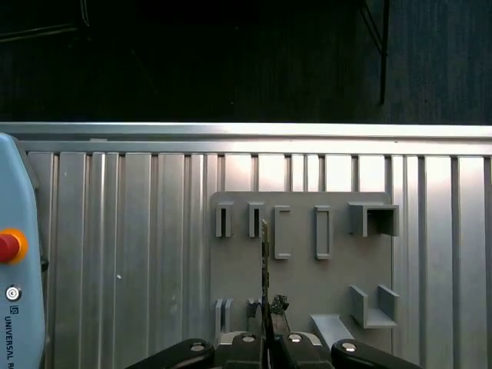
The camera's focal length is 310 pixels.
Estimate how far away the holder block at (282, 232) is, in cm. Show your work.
Physical size ≈ 6.0 cm
Opposite edges: (282, 205), (282, 259)
Apparent size = 259 − 205 = 54 px
Distance = focal length × physical size / apparent size = 310 × 6.0 / 54 = 34.4 cm
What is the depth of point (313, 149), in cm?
36.1
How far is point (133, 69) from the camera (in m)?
1.22
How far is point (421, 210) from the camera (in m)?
0.36
